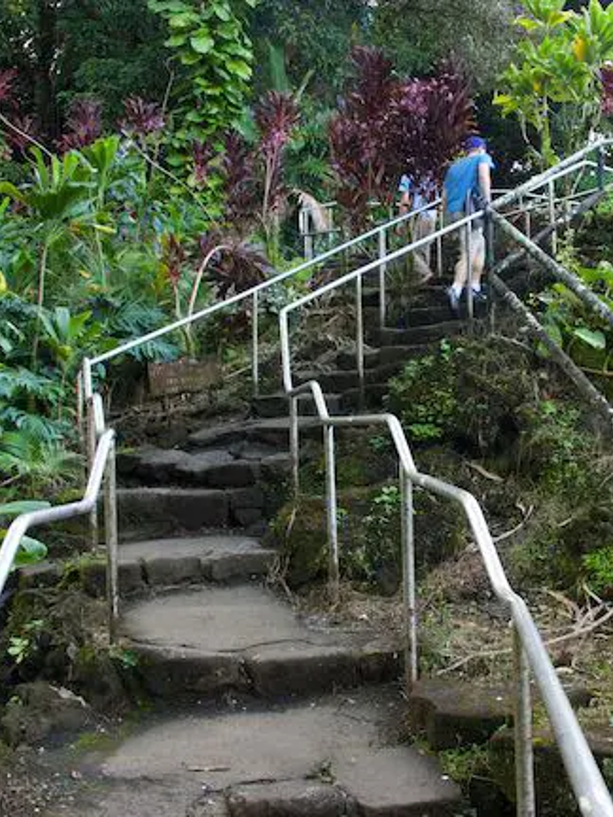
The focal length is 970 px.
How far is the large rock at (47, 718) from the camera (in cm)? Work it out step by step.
Opposite edges: (0, 714), (94, 714)
True span ≈ 30.2 cm
Apparent span = 94 - 0 = 94 px
Distance from the camera = focal length · true span / apparent span = 970 · 30.2 / 94 = 311.6 cm
